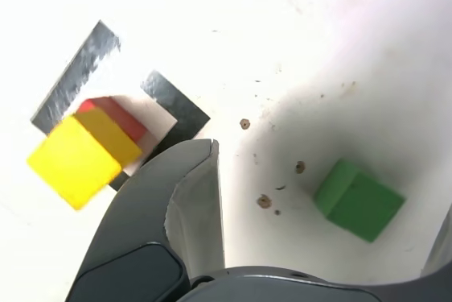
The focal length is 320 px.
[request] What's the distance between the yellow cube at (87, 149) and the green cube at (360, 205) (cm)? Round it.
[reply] Approximately 18 centimeters.
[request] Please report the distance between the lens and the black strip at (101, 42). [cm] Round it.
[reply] Maybe 23 centimeters.
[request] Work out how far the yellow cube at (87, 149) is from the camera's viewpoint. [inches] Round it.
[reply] Roughly 7 inches from the viewpoint.
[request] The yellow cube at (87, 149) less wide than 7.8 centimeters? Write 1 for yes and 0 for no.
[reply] 1
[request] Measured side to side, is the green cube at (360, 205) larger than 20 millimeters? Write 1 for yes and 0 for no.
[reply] 1
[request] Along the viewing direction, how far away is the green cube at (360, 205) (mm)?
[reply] It's 212 millimeters away.
